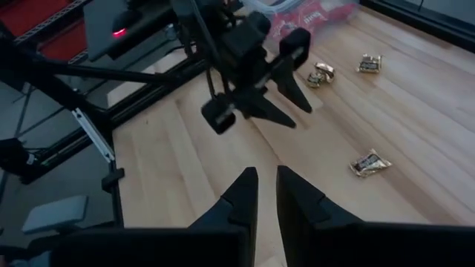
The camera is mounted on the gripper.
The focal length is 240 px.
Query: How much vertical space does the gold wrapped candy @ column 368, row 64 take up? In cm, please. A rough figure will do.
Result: I'd say 2 cm.
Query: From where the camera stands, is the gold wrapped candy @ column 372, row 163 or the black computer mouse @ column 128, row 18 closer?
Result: The gold wrapped candy is closest.
